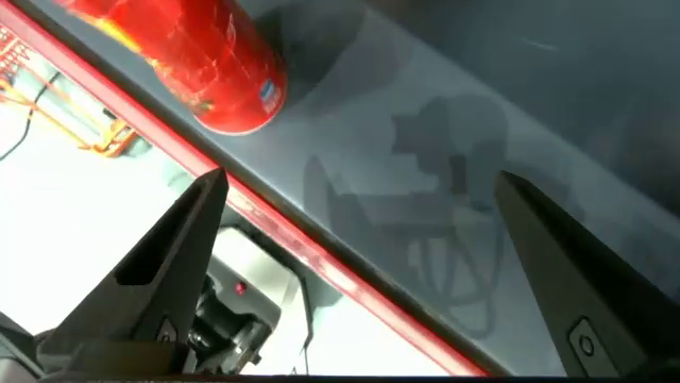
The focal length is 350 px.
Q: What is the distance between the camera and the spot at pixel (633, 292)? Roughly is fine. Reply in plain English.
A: From where the picture was taken, the spot at pixel (633, 292) is about 8 cm away.
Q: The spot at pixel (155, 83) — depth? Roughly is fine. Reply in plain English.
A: The spot at pixel (155, 83) appears at a camera distance of 25 cm.
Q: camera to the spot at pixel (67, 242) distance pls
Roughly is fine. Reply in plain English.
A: In camera coordinates, the spot at pixel (67, 242) has a depth of 116 cm.
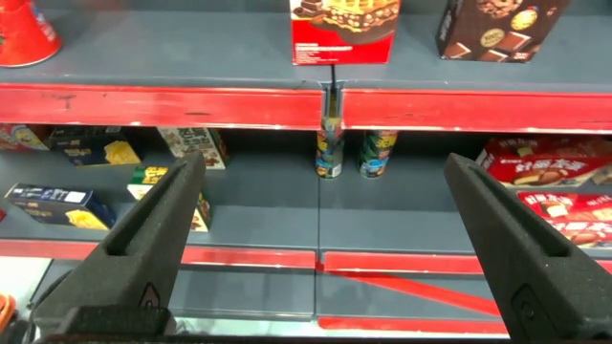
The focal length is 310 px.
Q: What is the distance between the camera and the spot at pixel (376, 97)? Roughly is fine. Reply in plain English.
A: From where the picture was taken, the spot at pixel (376, 97) is about 31 cm away.
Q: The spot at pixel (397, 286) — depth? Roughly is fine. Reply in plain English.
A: The spot at pixel (397, 286) appears at a camera distance of 102 cm.
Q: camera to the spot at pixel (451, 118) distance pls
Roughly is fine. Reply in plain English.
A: In camera coordinates, the spot at pixel (451, 118) has a depth of 33 cm.
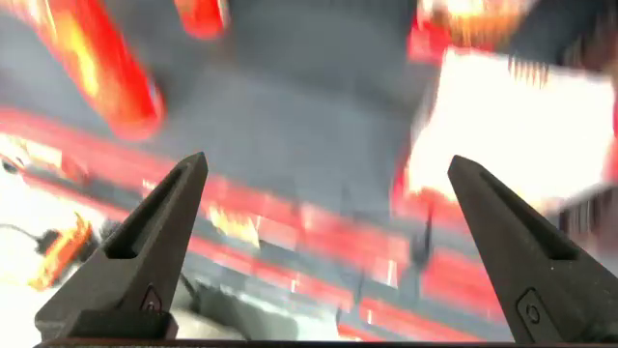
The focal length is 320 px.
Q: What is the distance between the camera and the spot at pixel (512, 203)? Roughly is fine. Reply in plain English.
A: From where the picture was taken, the spot at pixel (512, 203) is about 10 cm away.
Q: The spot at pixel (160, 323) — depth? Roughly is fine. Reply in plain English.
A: The spot at pixel (160, 323) appears at a camera distance of 6 cm.
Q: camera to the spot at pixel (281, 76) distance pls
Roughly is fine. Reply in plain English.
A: In camera coordinates, the spot at pixel (281, 76) has a depth of 41 cm.
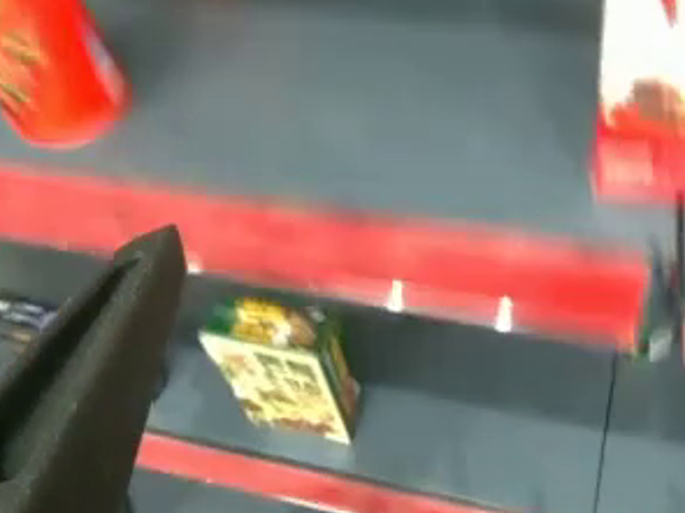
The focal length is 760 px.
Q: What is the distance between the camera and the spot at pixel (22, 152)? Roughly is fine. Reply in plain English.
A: From where the picture was taken, the spot at pixel (22, 152) is about 43 cm away.
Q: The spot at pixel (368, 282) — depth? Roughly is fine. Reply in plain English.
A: The spot at pixel (368, 282) appears at a camera distance of 37 cm.
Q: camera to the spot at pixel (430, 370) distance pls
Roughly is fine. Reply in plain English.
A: In camera coordinates, the spot at pixel (430, 370) has a depth of 77 cm.
